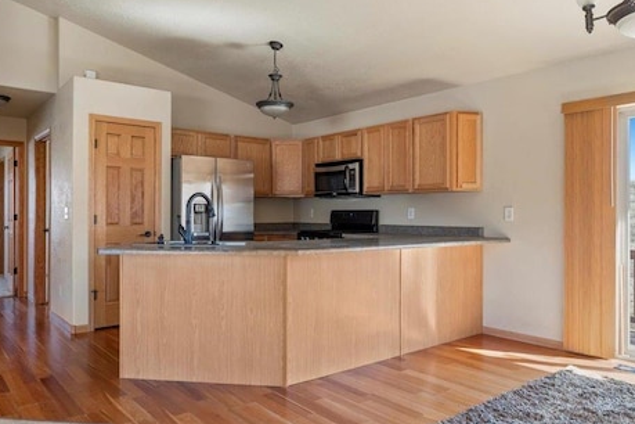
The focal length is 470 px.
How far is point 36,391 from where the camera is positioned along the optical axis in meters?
2.86

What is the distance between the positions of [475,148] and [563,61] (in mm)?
1017

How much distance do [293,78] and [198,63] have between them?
1.11 metres

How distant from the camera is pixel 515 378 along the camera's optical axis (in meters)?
3.31

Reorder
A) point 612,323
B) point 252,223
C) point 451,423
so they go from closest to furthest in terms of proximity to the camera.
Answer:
point 451,423
point 612,323
point 252,223

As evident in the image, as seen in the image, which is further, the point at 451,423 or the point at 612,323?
the point at 612,323

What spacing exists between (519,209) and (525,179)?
28 cm

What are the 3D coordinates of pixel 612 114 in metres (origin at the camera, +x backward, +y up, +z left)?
(-3.76, 0.75, -2.26)

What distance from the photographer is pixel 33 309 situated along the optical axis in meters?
5.25

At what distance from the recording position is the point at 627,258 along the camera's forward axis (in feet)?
12.5

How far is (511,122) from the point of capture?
442 centimetres

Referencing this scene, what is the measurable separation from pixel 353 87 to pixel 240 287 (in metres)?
2.95

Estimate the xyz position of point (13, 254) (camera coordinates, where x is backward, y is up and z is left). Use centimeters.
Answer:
(-635, -60, 429)

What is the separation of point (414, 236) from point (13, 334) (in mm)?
4004

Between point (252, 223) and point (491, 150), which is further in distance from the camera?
point (252, 223)

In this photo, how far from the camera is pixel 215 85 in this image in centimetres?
585

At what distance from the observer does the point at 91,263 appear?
4.41m

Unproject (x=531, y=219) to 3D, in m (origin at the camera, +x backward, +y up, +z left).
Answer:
(-4.29, -0.07, -1.90)

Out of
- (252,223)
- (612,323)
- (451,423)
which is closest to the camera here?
(451,423)

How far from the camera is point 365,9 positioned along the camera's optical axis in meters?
3.66

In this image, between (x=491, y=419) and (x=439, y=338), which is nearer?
(x=491, y=419)

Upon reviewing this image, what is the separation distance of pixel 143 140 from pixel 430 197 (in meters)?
3.08

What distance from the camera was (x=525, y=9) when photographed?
3.37 m
